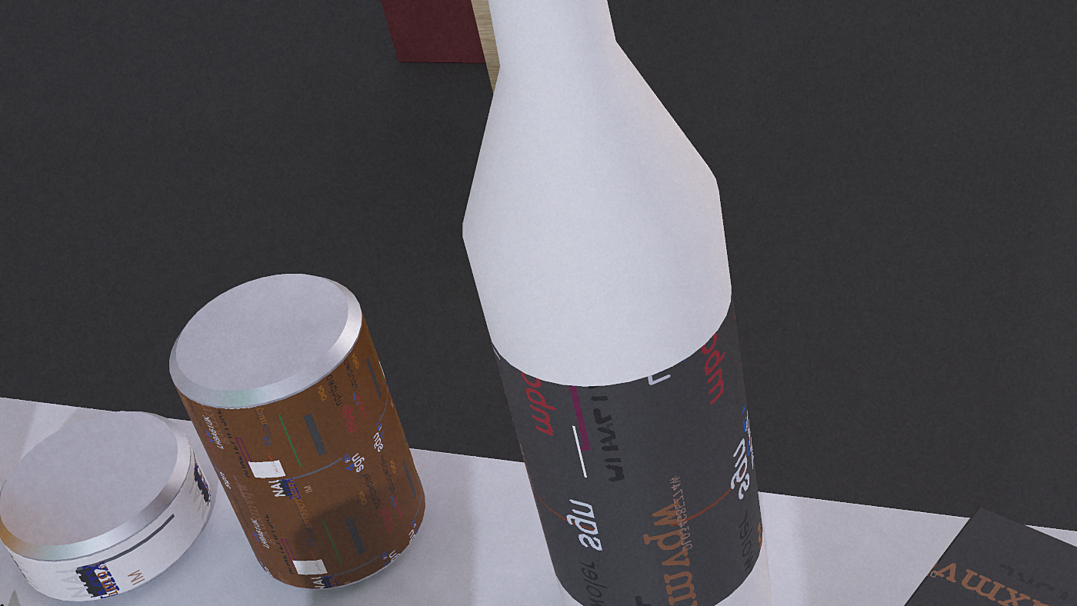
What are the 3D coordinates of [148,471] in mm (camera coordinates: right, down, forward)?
(-163, 70, 588)

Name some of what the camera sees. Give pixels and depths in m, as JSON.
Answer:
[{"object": "can", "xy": [104, 506], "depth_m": 0.577}]

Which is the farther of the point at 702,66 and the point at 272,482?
the point at 702,66

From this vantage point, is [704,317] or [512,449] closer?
[704,317]

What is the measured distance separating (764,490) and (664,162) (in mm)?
1282

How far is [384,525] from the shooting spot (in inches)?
21.81

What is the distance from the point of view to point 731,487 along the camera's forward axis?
1.485 feet

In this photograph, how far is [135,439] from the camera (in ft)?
1.987

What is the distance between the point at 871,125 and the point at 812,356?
0.525 meters

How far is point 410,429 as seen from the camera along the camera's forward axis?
71.34 inches

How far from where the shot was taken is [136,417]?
61.7 centimetres

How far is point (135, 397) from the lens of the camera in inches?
77.52

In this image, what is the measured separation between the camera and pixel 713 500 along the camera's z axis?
1.467 feet

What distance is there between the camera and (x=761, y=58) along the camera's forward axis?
2358mm

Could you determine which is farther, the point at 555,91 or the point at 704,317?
the point at 704,317

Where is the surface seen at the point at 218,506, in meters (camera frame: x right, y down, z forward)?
(-0.140, 0.089, 0.615)

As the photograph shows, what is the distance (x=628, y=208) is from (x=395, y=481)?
215 millimetres
